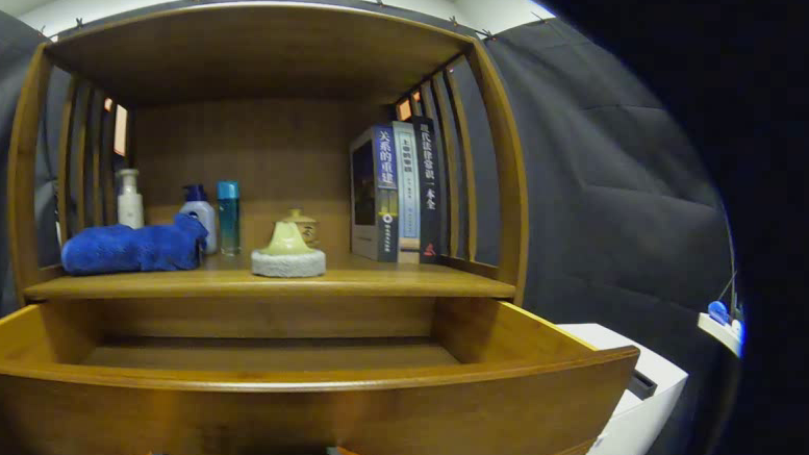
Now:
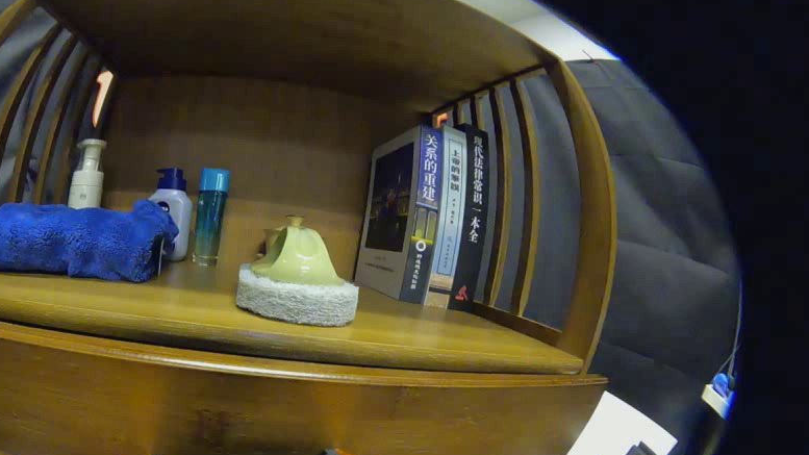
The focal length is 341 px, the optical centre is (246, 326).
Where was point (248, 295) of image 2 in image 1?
[257, 266]
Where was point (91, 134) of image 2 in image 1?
[123, 164]
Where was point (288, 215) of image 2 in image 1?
[289, 207]
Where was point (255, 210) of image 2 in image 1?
[263, 208]
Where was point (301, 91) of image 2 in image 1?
[281, 103]
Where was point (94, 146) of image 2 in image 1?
[130, 174]
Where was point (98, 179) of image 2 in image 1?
[138, 200]
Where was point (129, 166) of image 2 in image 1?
[158, 185]
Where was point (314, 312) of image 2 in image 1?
[295, 270]
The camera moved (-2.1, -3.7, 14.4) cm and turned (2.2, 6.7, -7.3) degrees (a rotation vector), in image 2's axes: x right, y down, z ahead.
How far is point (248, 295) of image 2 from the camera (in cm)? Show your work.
Match in image 1: (257, 266)
Lens distortion: too large to triangulate
Depth: about 20.0 cm
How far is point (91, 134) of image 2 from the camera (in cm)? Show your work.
Match in image 1: (123, 164)
Lens distortion: too large to triangulate
Depth: about 39.7 cm
